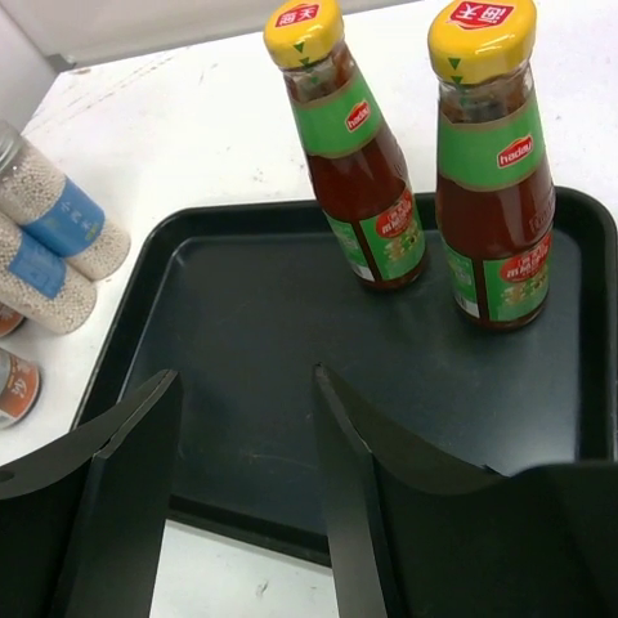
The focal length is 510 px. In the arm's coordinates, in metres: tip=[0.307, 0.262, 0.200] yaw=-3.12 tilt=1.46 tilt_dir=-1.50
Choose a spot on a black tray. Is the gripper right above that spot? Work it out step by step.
Black tray: at (233, 298)
Spot straight below the gripper: (387, 503)
Gap right in the picture ≈ -0.097 m
Gap up in the picture ≈ 0.164 m
Picture right, in the arm's axes = (cos(yaw), sin(yaw)) = (cos(-3.12), sin(-3.12)) = (-1.000, -0.022)
Picture up, in the arm's axes = (-sin(yaw), cos(yaw)) = (0.022, -1.000)
Move = gap right × picture right + gap up × picture up = -0.097 × (-1.000, -0.022) + 0.164 × (0.022, -1.000) = (0.101, -0.162) m
Goal = tip + move = (0.307, 0.262) + (0.101, -0.162) = (0.408, 0.100) m
Length of the move = √(0.101² + (-0.162)²) = 0.191 m
Lined up (within 0.02 m)? 0.191 ≥ 0.02, so no
